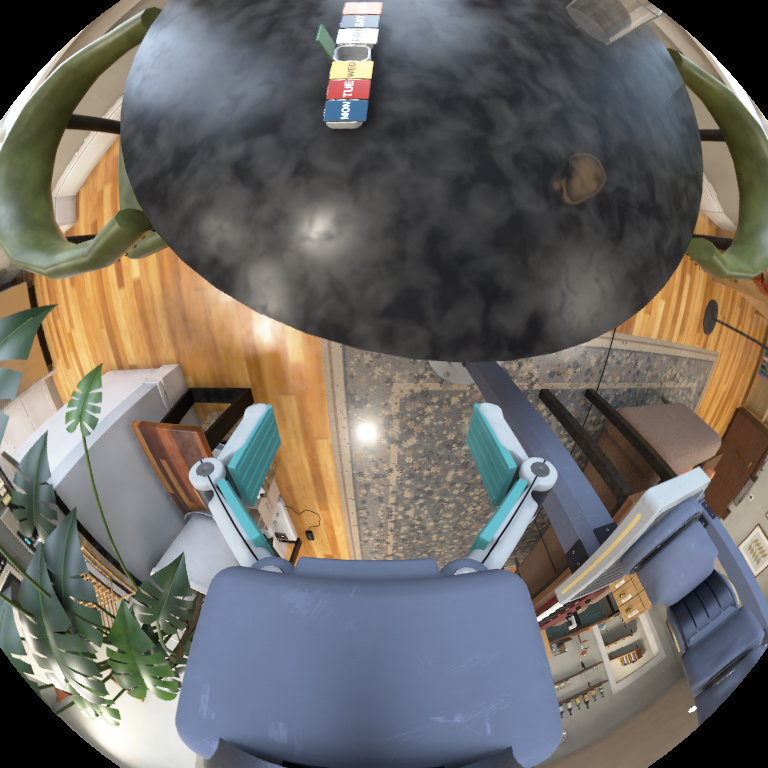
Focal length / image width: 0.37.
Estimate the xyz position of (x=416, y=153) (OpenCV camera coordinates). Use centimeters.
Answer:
(3.5, -25.0, 23.1)

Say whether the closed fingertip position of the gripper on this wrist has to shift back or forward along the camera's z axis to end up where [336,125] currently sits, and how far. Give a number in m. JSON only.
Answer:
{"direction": "forward", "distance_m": 0.068}

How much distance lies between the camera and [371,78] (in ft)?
0.591

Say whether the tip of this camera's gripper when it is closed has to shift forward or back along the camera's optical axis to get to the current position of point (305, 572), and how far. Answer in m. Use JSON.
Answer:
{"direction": "back", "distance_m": 0.085}

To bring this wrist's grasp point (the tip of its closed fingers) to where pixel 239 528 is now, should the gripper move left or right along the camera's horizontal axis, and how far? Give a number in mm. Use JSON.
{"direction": "left", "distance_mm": 37}

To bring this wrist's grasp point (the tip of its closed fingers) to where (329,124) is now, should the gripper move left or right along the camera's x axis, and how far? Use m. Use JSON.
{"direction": "left", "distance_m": 0.052}

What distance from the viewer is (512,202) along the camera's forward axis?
0.834ft

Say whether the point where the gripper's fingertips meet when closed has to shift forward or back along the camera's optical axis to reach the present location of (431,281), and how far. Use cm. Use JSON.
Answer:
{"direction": "forward", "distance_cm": 16.8}

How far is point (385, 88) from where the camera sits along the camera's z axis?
0.188 meters

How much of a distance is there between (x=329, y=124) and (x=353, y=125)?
0.083 feet

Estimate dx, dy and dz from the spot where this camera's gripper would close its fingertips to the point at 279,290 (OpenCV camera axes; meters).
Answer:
(-0.118, -0.130, 0.169)

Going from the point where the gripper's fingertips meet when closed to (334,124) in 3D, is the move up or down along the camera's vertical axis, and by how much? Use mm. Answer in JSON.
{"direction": "up", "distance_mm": 289}

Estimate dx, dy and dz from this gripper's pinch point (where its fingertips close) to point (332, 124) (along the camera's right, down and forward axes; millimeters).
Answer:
(-48, -290, 65)

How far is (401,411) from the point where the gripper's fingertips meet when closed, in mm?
1150

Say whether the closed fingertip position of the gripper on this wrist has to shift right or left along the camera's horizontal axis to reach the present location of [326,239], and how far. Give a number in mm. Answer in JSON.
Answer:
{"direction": "left", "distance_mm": 58}

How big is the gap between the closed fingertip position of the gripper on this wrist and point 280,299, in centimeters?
24.2

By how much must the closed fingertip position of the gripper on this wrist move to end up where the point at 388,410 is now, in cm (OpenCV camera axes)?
(2.6, 10.1, 113.8)

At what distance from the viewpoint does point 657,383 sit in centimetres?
123.2
